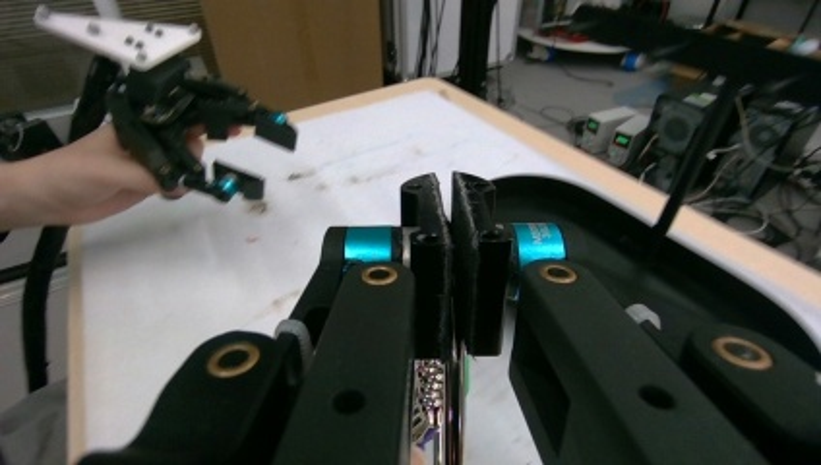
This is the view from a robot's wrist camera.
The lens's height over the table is 270 mm.
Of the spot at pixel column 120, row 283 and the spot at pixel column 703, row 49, the spot at pixel column 703, row 49 is higher.
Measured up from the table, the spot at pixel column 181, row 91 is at 141 mm.
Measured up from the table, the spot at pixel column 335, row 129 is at 0 mm.
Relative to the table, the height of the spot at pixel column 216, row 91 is 135 mm.
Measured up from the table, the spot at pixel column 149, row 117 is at 137 mm.
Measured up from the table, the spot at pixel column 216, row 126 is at 109 mm.
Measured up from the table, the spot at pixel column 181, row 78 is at 149 mm.
